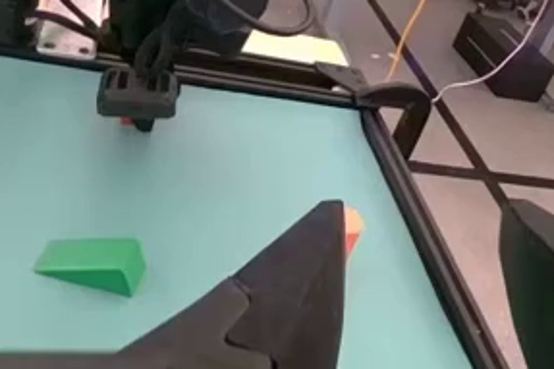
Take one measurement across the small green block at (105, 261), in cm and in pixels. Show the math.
Physical size ≈ 6.4 cm
Edges: (48, 247), (143, 271)
Size in pixels = √((143 − 48)² + (271 − 247)²) = 98 px
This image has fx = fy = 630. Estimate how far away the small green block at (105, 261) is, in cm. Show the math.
Distance = focal length × physical size ÷ size in pixels = 630 × 6.4 ÷ 98 = 41.1 cm
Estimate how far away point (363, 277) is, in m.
0.480
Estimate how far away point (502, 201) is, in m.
2.225
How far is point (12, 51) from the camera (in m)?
0.545
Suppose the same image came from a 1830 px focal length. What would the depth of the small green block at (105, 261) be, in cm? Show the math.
Distance = focal length × physical size ÷ size in pixels = 1830 × 6.4 ÷ 98 = 119.5 cm
